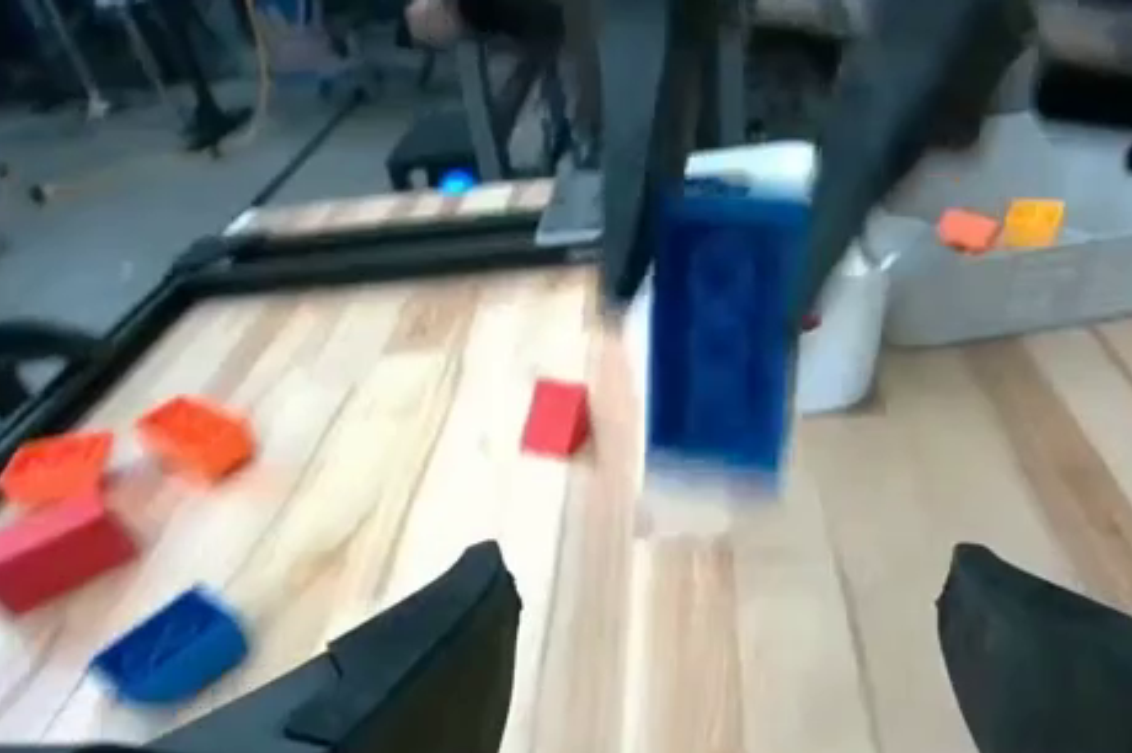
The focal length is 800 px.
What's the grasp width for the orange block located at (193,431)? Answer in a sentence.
Width-wise, the orange block located at (193,431) comes in at 4.0 centimeters.
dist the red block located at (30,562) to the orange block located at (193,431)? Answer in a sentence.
Between the red block located at (30,562) and the orange block located at (193,431), the distance is 10.1 centimeters.
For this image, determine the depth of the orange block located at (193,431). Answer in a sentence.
The range from the camera to the orange block located at (193,431) is 43.2 centimeters.
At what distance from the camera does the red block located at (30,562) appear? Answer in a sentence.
Seen from the camera, the red block located at (30,562) lies at a depth of 35.9 centimeters.
